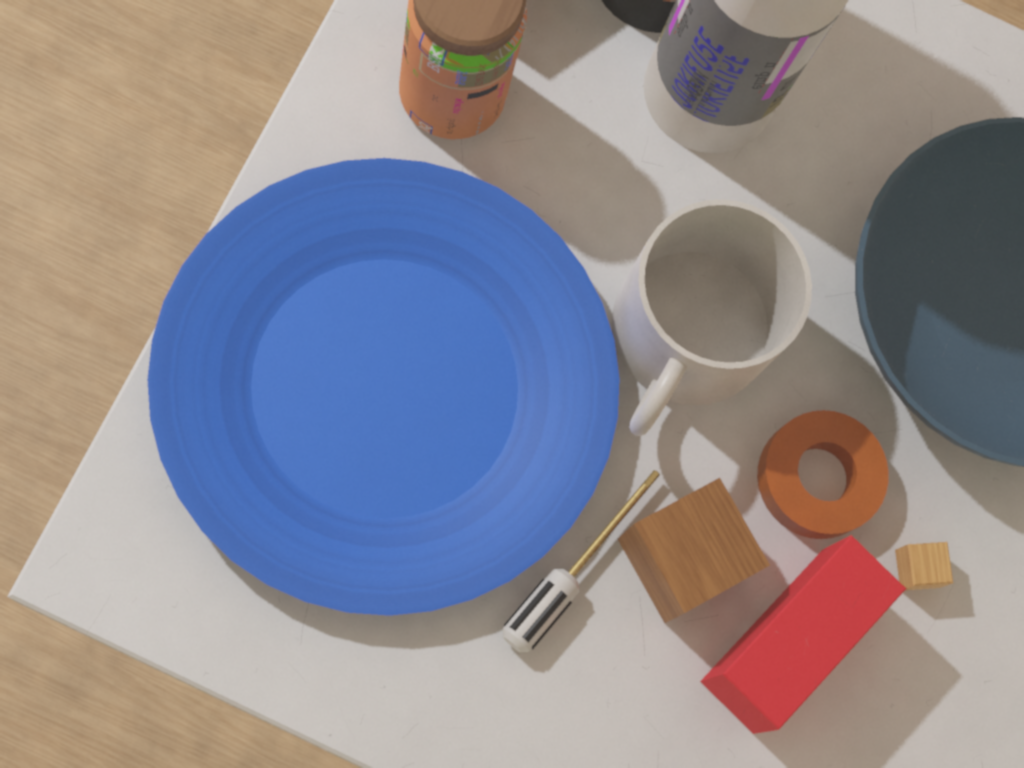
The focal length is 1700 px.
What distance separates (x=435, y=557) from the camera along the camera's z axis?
0.874 metres

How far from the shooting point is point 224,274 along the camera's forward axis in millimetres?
895

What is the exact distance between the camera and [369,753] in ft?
2.820

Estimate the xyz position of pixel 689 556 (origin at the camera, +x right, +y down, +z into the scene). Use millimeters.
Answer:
(89, 86, 850)

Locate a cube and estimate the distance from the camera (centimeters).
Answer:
(924, 565), 89.2 centimeters

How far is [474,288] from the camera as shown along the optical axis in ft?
3.015

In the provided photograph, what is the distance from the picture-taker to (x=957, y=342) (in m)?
0.943

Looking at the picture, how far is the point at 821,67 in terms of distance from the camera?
97.9 centimetres

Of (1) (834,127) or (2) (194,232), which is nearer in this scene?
(1) (834,127)

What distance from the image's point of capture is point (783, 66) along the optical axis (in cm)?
84.9

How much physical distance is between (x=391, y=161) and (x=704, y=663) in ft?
1.030

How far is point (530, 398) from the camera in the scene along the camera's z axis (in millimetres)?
906

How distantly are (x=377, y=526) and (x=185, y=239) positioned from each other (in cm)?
101.7

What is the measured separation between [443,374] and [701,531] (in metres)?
0.162

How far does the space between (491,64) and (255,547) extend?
0.270 meters

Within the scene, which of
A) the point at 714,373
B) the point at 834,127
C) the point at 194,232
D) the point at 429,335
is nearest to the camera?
the point at 714,373

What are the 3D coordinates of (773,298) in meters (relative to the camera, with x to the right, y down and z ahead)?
(0.141, -0.046, 0.916)

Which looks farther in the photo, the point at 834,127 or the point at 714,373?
the point at 834,127

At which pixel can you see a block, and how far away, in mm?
[803, 636], 844 mm
